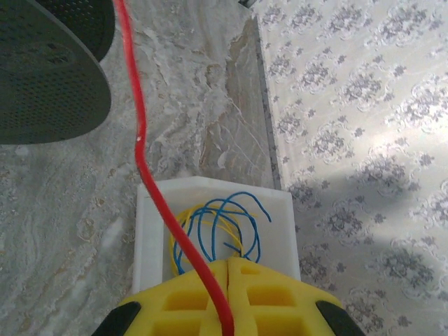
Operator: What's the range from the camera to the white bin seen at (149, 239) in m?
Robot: Approximately 0.265 m.
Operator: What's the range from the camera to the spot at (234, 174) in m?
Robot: Approximately 0.408 m.
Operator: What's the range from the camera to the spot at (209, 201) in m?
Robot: Approximately 0.306 m.
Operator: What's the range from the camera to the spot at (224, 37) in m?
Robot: Approximately 0.479 m.
